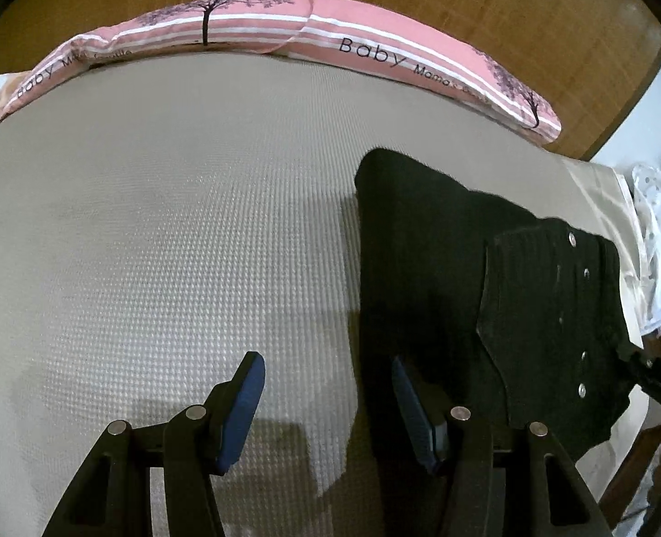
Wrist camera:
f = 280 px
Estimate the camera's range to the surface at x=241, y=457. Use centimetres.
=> 10.2
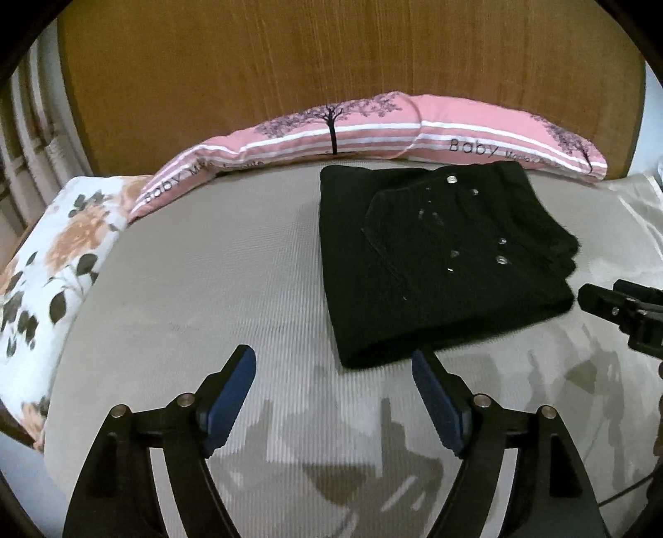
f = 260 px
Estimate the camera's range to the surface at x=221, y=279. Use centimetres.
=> 26.0
